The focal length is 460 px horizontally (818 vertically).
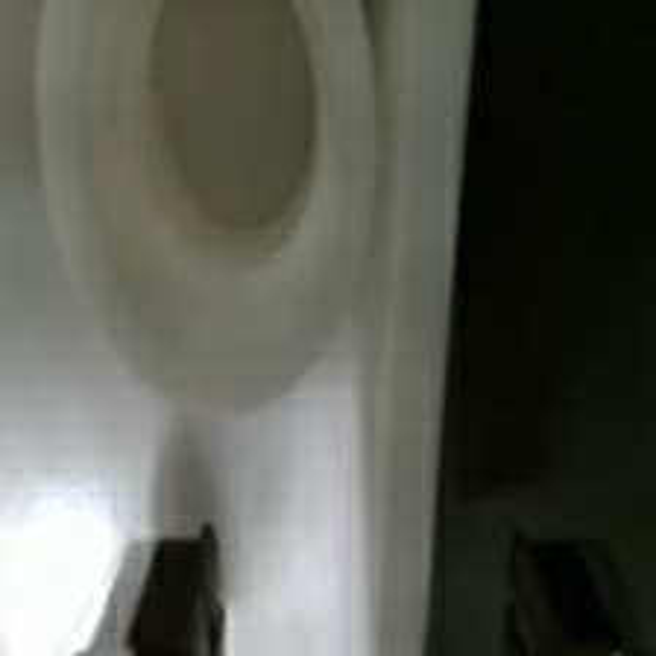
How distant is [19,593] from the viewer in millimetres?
88

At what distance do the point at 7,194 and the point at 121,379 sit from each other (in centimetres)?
2.4

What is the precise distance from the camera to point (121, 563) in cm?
8.9

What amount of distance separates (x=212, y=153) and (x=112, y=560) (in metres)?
0.049

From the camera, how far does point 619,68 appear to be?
0.078 m

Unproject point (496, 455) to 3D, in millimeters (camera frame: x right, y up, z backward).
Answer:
(32, -15, -92)

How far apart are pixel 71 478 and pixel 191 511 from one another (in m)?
0.022

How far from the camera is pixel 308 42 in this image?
0.238 feet

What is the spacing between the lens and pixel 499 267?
84 millimetres

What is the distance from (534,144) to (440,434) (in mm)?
34

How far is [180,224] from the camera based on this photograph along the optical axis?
0.075 metres

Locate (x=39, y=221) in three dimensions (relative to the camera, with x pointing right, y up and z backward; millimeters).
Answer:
(-48, 9, -75)

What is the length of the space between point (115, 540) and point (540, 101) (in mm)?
89

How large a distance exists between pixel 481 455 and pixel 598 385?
0.078 ft

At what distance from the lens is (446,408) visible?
0.089m

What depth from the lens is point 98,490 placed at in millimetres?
86

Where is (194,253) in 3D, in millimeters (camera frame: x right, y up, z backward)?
(-23, 6, -76)

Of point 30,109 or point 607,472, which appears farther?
point 607,472

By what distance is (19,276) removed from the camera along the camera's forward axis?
0.254ft
